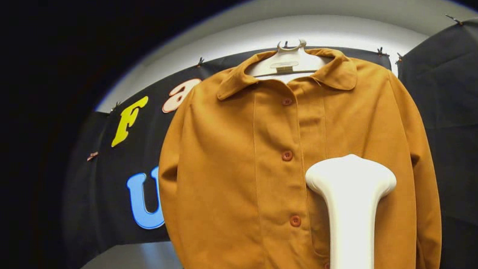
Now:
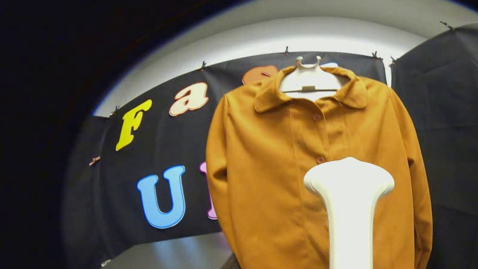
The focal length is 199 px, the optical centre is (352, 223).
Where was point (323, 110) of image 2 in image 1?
[296, 92]
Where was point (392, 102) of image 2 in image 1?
[390, 85]
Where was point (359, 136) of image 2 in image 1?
[342, 125]
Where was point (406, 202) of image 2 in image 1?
[407, 218]
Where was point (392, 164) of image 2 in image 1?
[388, 160]
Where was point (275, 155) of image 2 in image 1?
[231, 149]
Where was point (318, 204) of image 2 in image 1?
[281, 214]
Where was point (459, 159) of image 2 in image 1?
[474, 163]
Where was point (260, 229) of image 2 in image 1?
[209, 244]
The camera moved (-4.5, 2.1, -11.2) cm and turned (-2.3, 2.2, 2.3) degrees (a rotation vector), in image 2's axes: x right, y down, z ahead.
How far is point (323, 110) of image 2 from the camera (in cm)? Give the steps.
In image 1: (296, 92)
Lens distortion: too large to triangulate
Depth by eye ≈ 32.5 cm
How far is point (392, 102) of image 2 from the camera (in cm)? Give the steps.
In image 1: (390, 85)
Lens distortion: too large to triangulate
Depth by eye ≈ 37.9 cm
